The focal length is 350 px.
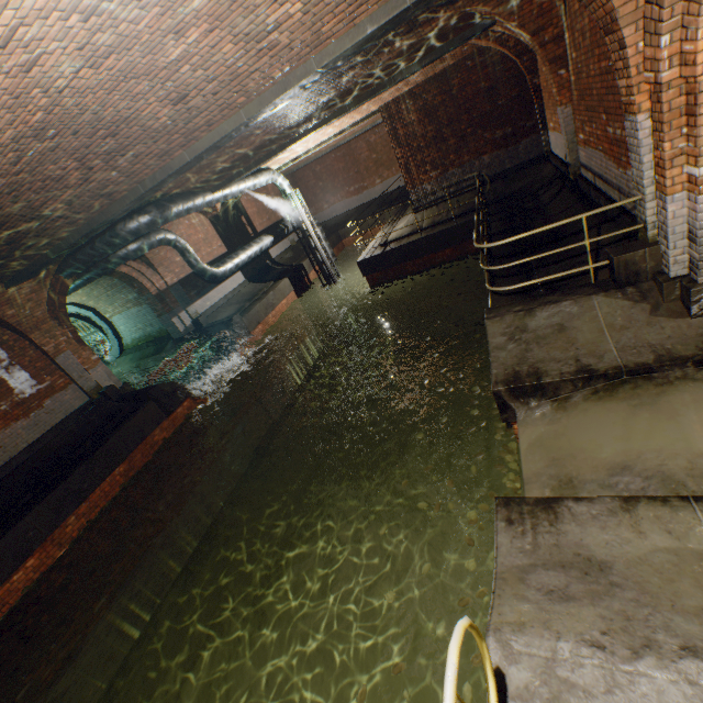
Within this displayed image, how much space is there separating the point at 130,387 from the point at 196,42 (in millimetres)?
11543

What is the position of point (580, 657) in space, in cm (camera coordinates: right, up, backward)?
(133, -178, -204)

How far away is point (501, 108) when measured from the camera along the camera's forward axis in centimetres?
1185

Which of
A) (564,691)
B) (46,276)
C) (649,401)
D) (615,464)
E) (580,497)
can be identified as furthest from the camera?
(46,276)

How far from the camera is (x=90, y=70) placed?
10.2 ft

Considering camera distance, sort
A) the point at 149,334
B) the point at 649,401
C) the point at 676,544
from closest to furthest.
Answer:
the point at 676,544, the point at 649,401, the point at 149,334

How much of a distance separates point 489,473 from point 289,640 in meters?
6.36

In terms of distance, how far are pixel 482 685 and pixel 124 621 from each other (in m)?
8.47

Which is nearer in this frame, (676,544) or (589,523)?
(676,544)

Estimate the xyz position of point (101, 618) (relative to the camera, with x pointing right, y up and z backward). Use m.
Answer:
(-5.98, -6.40, -8.41)

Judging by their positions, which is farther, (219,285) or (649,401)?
(219,285)

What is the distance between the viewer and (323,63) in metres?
4.41

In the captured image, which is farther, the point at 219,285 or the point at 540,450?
the point at 219,285

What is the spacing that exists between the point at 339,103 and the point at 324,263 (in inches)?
331

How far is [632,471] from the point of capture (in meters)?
3.29

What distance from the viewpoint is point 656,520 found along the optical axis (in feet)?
8.93

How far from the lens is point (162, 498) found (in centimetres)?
1021

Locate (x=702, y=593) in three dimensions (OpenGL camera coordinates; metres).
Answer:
(2.21, -1.53, -2.22)

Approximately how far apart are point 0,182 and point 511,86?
13610 millimetres

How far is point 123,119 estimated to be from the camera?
418 centimetres

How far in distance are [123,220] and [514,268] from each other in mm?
9821

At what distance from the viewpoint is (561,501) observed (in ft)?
10.3

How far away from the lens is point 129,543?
364 inches
